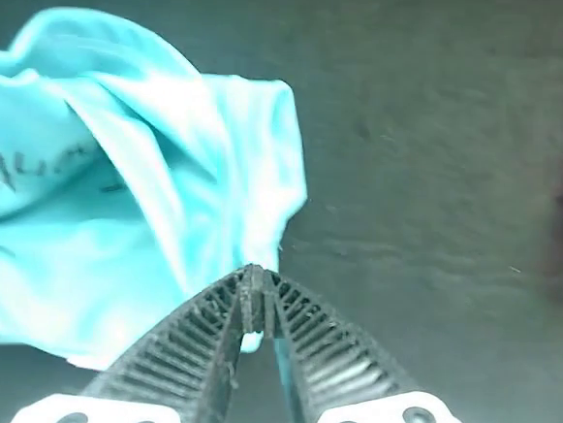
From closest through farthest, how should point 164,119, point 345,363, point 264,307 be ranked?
point 345,363, point 264,307, point 164,119

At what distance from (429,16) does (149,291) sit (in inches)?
7.01

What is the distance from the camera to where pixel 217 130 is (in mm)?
176

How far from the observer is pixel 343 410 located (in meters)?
0.077

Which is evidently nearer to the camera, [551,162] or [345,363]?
[345,363]

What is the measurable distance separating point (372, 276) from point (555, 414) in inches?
3.79

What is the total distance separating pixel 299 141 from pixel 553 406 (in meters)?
0.159

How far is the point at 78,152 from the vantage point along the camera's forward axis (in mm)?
174

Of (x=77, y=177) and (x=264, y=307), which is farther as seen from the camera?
(x=77, y=177)

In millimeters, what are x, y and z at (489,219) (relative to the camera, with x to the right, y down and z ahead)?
(93, 4, 199)

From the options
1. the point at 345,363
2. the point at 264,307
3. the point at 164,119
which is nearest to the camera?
the point at 345,363

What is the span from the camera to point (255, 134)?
18.6cm

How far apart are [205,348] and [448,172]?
0.149 m

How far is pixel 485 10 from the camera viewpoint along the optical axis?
20.7 centimetres

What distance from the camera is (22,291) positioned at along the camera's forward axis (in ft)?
0.563

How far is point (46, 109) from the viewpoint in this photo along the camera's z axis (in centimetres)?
15.7

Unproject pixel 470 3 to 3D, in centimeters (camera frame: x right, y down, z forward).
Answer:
(8.9, -9.8, 20.9)

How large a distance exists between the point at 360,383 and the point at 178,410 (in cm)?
3.4

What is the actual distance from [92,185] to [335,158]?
0.356 ft

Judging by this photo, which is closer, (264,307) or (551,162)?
(264,307)

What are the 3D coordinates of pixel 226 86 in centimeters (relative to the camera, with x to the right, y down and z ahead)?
(-2.3, -5.3, 18.6)

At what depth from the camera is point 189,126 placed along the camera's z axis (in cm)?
17.3

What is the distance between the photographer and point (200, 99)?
6.96 inches
